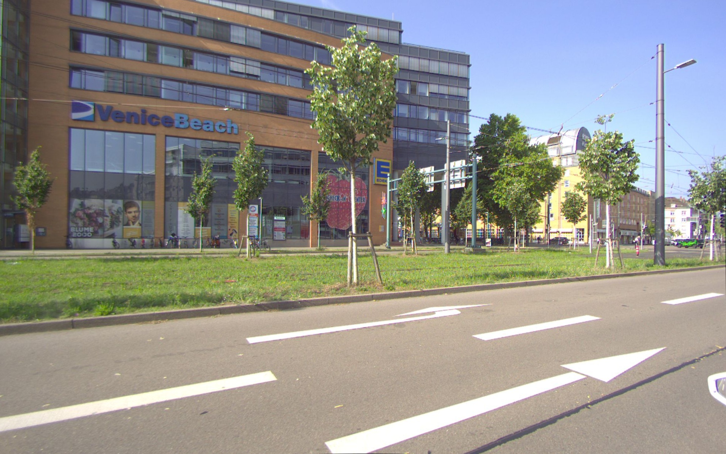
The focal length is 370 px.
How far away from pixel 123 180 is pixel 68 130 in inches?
232

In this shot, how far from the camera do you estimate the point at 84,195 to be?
33.7m

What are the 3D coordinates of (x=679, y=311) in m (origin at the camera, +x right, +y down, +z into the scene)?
(5.95, 1.50, 7.06)

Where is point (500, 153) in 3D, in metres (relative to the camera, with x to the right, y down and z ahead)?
(20.36, -10.97, 56.06)

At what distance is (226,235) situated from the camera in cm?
3799

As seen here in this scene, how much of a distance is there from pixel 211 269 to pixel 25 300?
700 cm

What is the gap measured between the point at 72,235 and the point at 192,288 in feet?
110

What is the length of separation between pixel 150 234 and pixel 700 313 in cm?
3902

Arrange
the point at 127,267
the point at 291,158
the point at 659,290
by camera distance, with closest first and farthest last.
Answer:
the point at 659,290 < the point at 127,267 < the point at 291,158

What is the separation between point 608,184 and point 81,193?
40.0 m

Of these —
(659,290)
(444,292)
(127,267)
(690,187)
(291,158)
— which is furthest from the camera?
(291,158)

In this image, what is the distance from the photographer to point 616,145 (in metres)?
14.6

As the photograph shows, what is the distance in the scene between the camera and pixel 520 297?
26.4 ft

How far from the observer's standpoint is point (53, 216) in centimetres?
3273

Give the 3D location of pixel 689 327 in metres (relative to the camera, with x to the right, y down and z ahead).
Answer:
(5.13, 1.48, 5.91)

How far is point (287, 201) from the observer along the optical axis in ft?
134

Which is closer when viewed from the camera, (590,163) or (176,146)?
(590,163)

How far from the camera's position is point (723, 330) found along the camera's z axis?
573 cm

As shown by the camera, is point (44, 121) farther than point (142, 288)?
Yes

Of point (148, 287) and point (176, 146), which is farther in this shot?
point (176, 146)

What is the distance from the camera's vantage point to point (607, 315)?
655cm

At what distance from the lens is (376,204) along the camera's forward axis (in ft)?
151

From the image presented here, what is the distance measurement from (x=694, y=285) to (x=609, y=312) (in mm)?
5844
